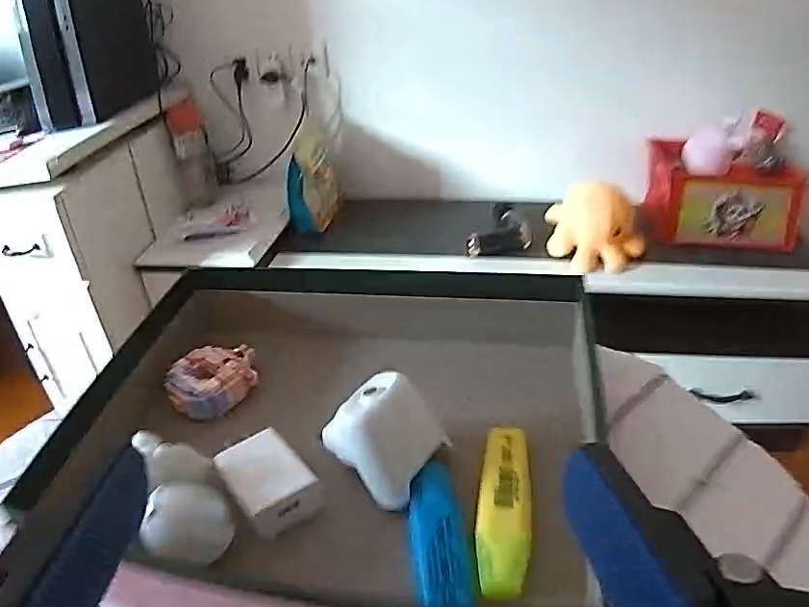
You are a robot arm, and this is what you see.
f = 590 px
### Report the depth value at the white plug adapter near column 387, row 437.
28.3 centimetres

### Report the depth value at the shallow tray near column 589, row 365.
30.7 centimetres

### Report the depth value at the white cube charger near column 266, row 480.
29.0 centimetres

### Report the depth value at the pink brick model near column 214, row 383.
36.1 centimetres

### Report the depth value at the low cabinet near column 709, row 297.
96.6 centimetres

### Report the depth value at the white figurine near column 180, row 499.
26.0 centimetres

